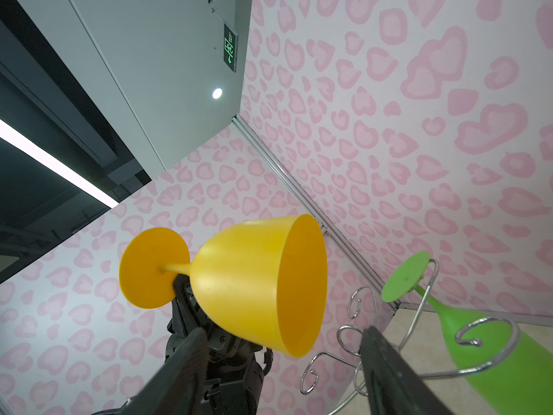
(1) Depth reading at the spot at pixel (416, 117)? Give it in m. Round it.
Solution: approx. 0.45 m
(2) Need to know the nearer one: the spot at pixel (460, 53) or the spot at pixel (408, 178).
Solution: the spot at pixel (460, 53)
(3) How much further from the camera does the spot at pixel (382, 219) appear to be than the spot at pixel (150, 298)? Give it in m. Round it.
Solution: approx. 0.47 m
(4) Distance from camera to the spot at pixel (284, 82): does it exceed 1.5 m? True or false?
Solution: false
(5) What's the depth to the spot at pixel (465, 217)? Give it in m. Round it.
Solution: approx. 0.49 m
